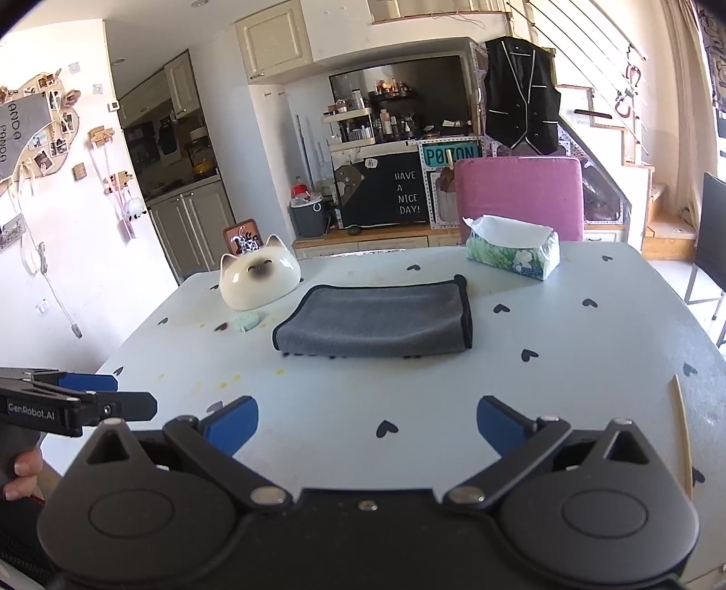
Q: Find the distance between the point at [233, 66] and the camera. In m, please. Round it.
A: 1.6
Q: what's the real distance the point at [404, 55] to the point at [535, 68]
In m, please. Round it.
A: 0.9
Q: Is it more than 0.92 m from the camera to the point at [204, 140]?
A: Yes.
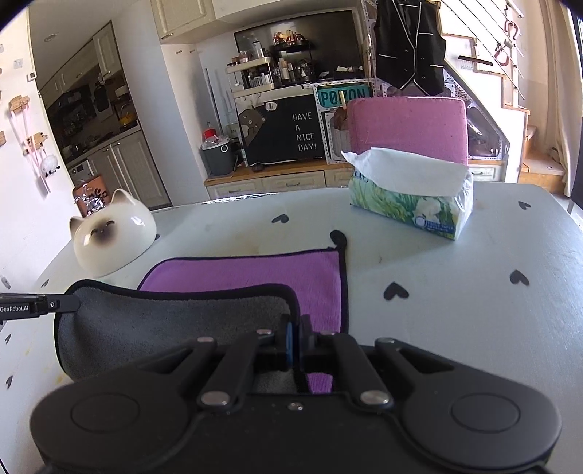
Q: Find the distance between the point at [440, 95] and the camera. In m, please. Round it.
A: 1.3
Q: what's the real distance the tissue box located at [412, 197] to the point at [116, 132]
In m, please. Round it.
A: 2.8
Q: Is it more than 0.4 m from the camera to the tissue box located at [412, 197]?
A: No.
